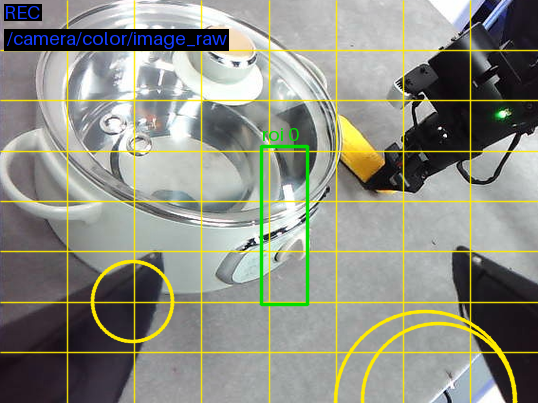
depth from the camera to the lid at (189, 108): 0.451m
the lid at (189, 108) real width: 0.235m
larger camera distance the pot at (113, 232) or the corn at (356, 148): The corn
